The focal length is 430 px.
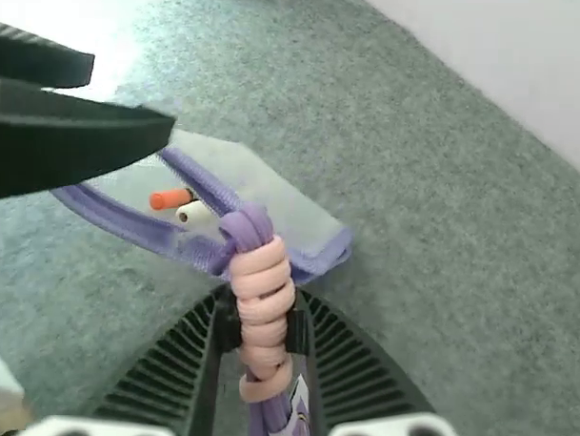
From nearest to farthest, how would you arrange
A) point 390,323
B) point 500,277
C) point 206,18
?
point 390,323, point 500,277, point 206,18

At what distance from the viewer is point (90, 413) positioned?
3.03 inches

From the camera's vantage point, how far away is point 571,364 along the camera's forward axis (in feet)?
1.089

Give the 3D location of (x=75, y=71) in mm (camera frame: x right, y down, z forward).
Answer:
(-77, -52, 155)

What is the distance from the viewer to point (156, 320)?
0.305 meters

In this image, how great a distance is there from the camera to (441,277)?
35.3cm

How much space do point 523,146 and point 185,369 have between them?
1.463ft

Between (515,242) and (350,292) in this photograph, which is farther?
(515,242)

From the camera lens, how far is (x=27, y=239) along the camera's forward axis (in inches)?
12.55

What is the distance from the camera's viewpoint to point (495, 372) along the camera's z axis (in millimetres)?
321

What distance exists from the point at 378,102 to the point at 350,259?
18.1 cm

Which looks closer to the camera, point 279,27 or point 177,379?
point 177,379

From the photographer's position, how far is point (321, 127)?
412mm

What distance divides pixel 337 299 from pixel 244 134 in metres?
0.172

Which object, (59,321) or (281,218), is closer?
(59,321)

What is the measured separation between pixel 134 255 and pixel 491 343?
0.281 meters

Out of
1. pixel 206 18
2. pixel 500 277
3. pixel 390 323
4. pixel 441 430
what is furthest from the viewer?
pixel 206 18

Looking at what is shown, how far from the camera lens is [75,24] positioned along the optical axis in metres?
0.430

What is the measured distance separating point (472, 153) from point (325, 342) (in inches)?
14.79

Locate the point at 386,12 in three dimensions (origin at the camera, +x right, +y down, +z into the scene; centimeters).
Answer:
(11.4, -24.2, 50.9)

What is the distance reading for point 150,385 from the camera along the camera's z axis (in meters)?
0.086

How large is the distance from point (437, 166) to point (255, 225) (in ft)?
1.084

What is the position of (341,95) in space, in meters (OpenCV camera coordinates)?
(0.052, -0.124, 0.436)
